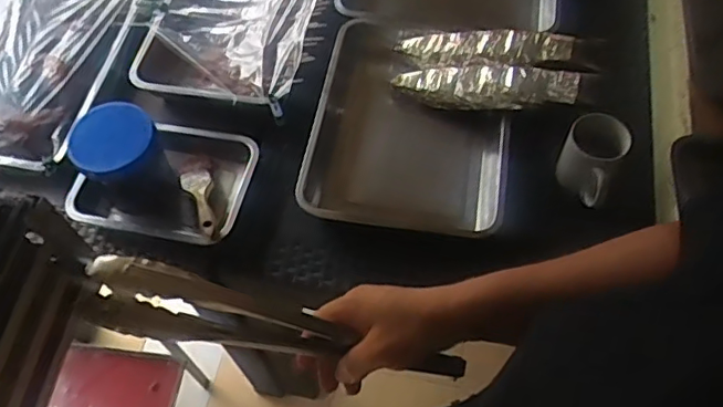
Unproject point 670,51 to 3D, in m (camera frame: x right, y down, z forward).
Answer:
(0.523, -0.257, 1.050)

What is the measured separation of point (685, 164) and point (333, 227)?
49.8 centimetres

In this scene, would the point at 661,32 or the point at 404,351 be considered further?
the point at 661,32

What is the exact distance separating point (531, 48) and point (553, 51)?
0.120 feet

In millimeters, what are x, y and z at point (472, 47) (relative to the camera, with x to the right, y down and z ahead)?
(182, -256, 1016)

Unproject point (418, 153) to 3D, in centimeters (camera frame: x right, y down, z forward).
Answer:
(9.5, -8.4, 103.1)

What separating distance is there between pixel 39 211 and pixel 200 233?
20.4 cm

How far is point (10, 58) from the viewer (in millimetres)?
1007

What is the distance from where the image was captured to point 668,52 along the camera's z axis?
1060 mm

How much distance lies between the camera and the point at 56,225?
0.76 m

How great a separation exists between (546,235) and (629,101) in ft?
0.73

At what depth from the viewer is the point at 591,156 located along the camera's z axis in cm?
87.4

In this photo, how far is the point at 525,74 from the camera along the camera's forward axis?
37.51 inches

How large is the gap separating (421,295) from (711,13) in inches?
31.64

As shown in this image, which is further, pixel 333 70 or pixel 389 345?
pixel 333 70

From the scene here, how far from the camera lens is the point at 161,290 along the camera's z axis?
488 mm

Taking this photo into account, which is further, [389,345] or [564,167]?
[564,167]

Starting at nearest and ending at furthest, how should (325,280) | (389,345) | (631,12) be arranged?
1. (389,345)
2. (325,280)
3. (631,12)

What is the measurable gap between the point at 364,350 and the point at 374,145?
581mm

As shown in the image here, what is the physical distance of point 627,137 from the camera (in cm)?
86.7

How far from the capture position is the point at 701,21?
101.7 centimetres

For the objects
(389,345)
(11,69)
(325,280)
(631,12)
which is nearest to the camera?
(389,345)

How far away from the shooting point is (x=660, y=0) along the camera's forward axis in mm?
1110
